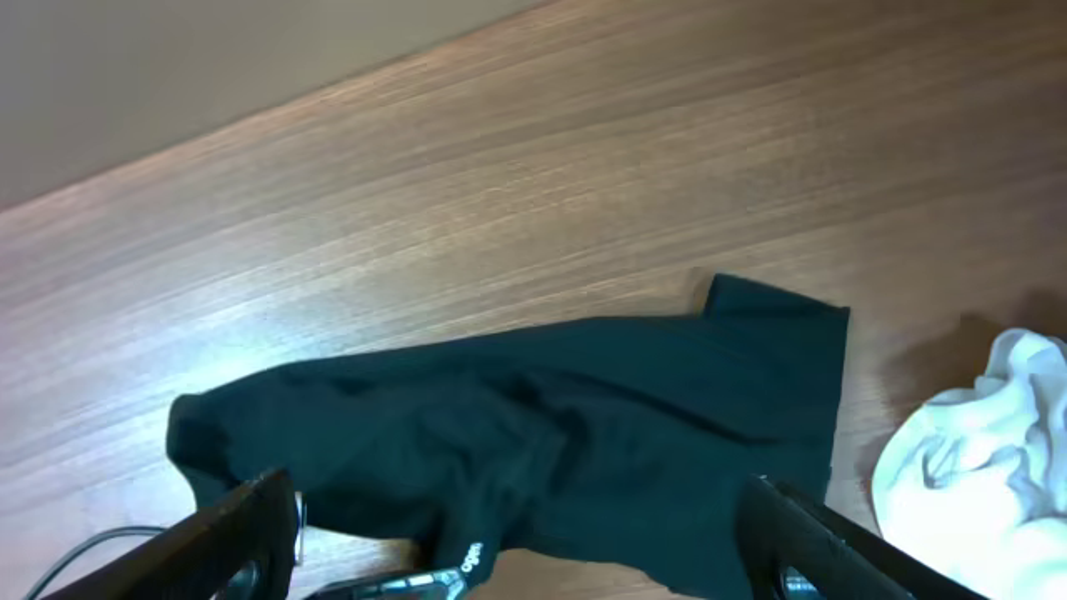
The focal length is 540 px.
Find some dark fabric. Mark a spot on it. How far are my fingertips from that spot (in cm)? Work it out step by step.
Where the fingertips would meet: at (526, 496), depth ≈ 9.5 cm
Dark fabric: at (564, 440), depth ≈ 37.9 cm
Ahead = object depth − fingertip depth = 37.9 − 9.5 = 28.4 cm
Right of the fingertips ≈ 2.6 cm
Down from the fingertips ≈ 6.5 cm
Straight-line distance = √(ahead² + right² + down²) = √(28.4² + 2.6² + 6.5²) = 29.3 cm
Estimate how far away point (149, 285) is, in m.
0.47
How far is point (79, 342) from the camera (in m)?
0.48
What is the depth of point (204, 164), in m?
0.48
